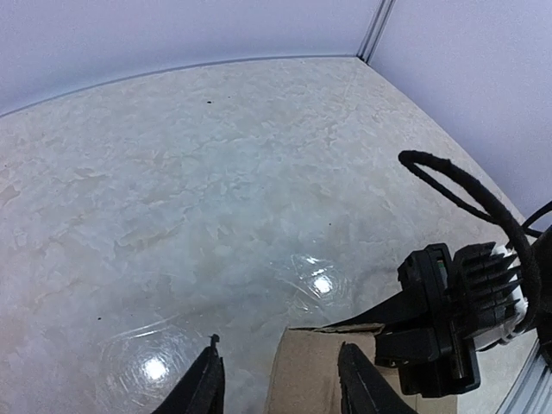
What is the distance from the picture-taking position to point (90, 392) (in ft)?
0.621

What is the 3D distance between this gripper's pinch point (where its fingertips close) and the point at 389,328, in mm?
99

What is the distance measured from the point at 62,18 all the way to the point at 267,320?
522 mm

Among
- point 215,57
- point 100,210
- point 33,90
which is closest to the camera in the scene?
point 100,210

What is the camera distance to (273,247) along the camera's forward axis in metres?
0.318

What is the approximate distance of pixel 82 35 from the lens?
0.374 meters

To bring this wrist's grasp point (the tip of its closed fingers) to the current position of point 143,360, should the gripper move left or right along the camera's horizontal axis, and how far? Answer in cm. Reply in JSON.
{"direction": "left", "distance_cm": 11.5}

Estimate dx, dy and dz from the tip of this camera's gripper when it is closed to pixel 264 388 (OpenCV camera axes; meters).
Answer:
(-0.012, 0.104, 0.135)

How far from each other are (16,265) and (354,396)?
13.11 inches

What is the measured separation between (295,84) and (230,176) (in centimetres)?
27.6

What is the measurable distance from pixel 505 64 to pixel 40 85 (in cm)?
89.5

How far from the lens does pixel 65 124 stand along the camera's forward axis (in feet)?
1.186

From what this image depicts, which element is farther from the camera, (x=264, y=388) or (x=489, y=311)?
(x=264, y=388)

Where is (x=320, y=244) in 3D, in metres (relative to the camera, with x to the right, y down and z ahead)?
(0.048, 0.041, 0.334)

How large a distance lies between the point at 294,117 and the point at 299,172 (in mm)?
122

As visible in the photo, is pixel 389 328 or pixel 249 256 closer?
pixel 389 328

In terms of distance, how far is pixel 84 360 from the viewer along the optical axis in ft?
0.667

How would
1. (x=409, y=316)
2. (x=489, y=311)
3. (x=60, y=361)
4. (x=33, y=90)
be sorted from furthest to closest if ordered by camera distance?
(x=33, y=90) > (x=60, y=361) > (x=409, y=316) > (x=489, y=311)

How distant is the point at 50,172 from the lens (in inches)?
12.16

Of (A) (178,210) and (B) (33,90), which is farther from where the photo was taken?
(B) (33,90)

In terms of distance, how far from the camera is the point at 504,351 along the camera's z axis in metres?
0.286

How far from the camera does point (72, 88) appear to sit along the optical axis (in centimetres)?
43.1

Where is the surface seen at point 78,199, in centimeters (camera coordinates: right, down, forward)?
(-22.7, -0.9, 29.7)

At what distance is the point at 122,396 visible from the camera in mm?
196

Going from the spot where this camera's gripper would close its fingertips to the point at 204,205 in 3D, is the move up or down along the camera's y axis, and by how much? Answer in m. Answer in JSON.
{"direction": "up", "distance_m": 0.053}

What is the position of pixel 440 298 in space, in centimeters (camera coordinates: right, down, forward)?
(9.6, 5.4, 15.7)

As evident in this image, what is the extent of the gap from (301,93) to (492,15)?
0.463 meters
